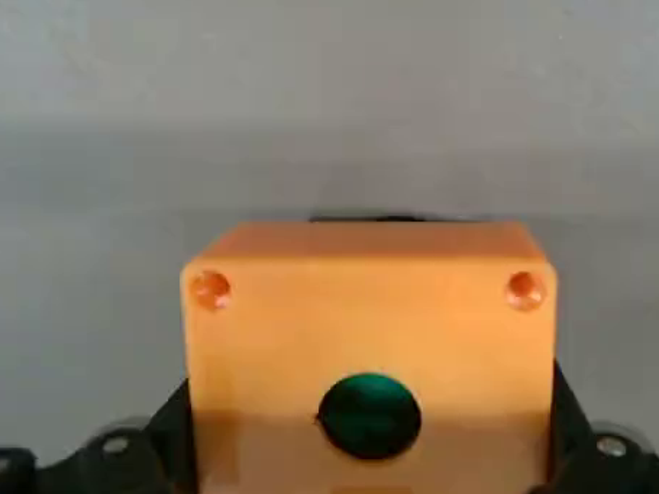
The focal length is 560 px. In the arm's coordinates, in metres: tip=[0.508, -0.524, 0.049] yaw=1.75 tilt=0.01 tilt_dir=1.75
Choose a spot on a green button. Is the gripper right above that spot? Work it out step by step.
Green button: pixel (368, 416)
Going straight down, the gripper lands at: (384, 371)
Error right in the picture ~ -0.001 m
Error up in the picture ~ 0.006 m (measured in the arm's xy plane; from this camera angle, the point appears below the landing spot)
Picture right, in the arm's axes = (cos(yaw), sin(yaw)) = (cos(1.75), sin(1.75)) = (-0.178, 0.984)
Picture up, in the arm's axes = (-sin(yaw), cos(yaw)) = (-0.984, -0.178)
Move = error right * picture right + error up * picture up = -0.001 * (-0.178, 0.984) + 0.006 * (-0.984, -0.178) = (-0.006, -0.002) m
Goal = tip + move = (0.508, -0.524) + (-0.006, -0.002) = (0.502, -0.526) m
Length of the move = sqrt((-0.006)**2 + (-0.002)**2) = 0.006 m
Lined up (within 0.02 m)? 0.006 < 0.02, so yes
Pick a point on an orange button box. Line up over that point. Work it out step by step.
Orange button box: pixel (274, 342)
Going straight down, the gripper lands at: (384, 371)
Error right in the picture ~ -0.020 m
Error up in the picture ~ 0.023 m
Picture right, in the arm's axes = (cos(yaw), sin(yaw)) = (cos(1.75), sin(1.75)) = (-0.178, 0.984)
Picture up, in the arm's axes = (-sin(yaw), cos(yaw)) = (-0.984, -0.178)
Move = error right * picture right + error up * picture up = -0.020 * (-0.178, 0.984) + 0.023 * (-0.984, -0.178) = (-0.019, -0.024) m
Goal = tip + move = (0.508, -0.524) + (-0.019, -0.024) = (0.489, -0.548) m
Length of the move = sqrt((-0.019)**2 + (-0.024)**2) = 0.031 m
Lined up already (within 0.02 m)? 0.031 >= 0.02, so no
